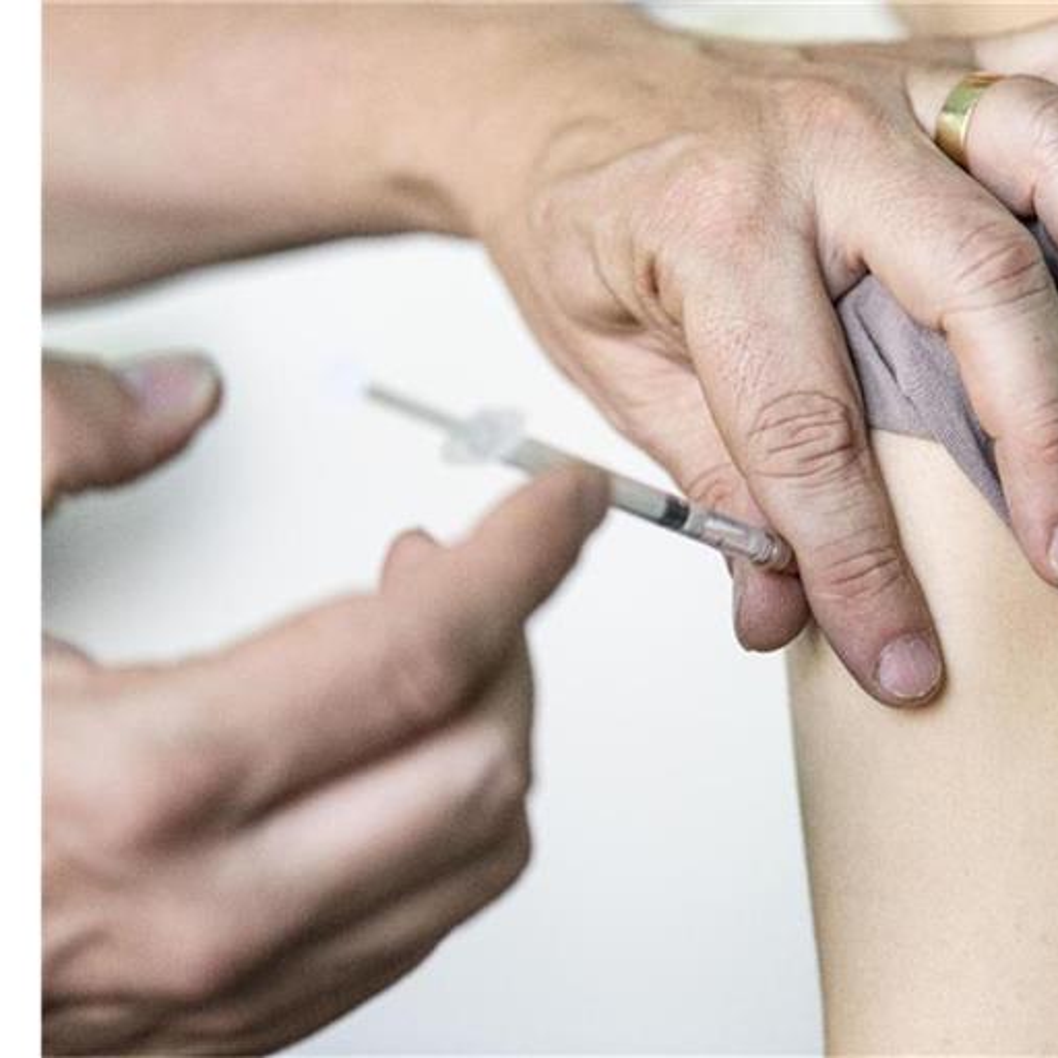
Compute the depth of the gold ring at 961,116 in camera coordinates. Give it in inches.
About 24.3 inches from the camera.
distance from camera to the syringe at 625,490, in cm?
It's roughly 56.5 centimetres from the lens.
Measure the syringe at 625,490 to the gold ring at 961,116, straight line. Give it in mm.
The distance is about 114 millimetres.
